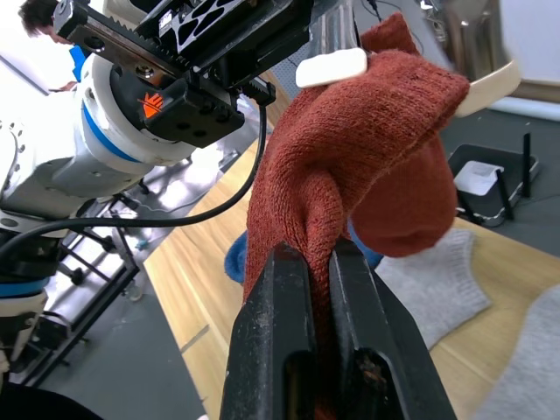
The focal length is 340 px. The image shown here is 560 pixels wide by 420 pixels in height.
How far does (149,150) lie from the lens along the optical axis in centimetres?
17.8

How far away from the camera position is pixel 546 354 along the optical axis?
23.1 cm

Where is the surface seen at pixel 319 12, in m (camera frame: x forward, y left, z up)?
(0.104, -0.012, 0.059)

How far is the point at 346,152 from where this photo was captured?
85 mm

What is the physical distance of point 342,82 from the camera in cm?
8.7

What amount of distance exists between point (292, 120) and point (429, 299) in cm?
25.3

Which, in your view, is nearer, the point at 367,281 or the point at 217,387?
the point at 367,281

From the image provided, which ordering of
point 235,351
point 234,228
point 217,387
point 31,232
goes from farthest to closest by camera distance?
point 234,228
point 217,387
point 31,232
point 235,351

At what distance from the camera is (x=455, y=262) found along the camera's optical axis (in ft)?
0.99

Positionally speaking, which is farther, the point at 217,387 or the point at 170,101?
the point at 217,387

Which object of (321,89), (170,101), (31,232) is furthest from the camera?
(31,232)

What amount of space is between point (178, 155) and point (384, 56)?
13.2 cm

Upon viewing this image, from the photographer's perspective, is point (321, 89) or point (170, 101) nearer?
point (321, 89)

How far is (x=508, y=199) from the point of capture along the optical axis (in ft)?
2.98

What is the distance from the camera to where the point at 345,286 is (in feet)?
0.22

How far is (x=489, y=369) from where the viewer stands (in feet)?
0.80

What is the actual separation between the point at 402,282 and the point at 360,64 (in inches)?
10.48

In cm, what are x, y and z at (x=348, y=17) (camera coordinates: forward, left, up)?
(10.0, -2.0, 5.6)

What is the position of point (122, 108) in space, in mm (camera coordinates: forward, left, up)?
(170, 79, 49)

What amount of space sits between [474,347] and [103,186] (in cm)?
28.6

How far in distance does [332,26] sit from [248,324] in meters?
0.09

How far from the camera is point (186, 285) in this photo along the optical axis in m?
0.50
